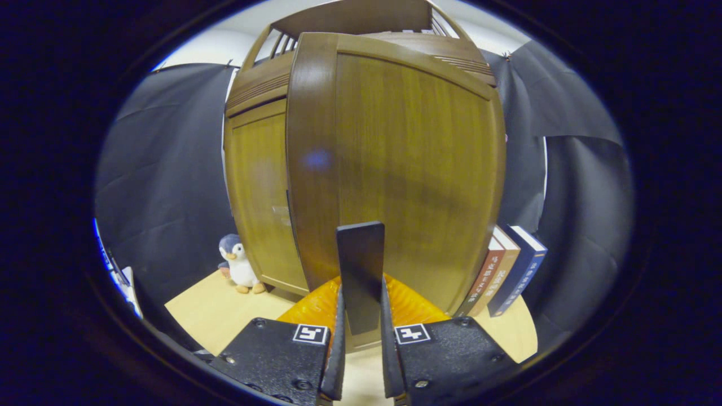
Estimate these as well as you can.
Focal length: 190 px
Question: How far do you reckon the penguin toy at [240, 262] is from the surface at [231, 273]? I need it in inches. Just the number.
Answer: 3.3

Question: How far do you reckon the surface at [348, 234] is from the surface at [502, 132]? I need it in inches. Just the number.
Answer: 10.9

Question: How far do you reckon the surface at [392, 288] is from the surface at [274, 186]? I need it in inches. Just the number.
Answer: 11.7

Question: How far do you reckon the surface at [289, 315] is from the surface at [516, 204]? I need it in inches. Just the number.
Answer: 39.7

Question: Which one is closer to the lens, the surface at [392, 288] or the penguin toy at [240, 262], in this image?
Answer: surface at [392, 288]

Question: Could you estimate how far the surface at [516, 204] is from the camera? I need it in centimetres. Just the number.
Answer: 65.6

